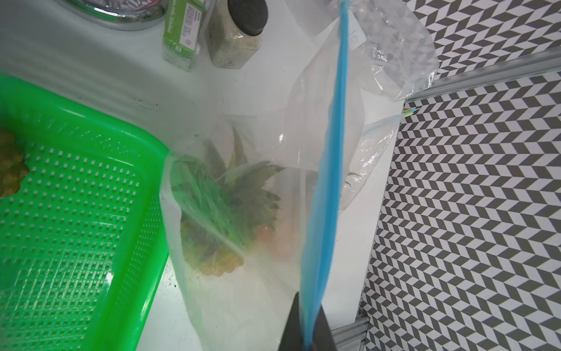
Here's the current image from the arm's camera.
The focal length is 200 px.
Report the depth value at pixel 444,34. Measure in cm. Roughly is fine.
About 47 centimetres.
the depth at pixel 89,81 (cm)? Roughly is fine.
About 24 centimetres.
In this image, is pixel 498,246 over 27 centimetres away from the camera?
Yes.
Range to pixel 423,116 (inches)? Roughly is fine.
About 25 inches.
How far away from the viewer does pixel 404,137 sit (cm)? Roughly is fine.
About 67 centimetres.
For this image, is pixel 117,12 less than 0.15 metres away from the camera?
No.
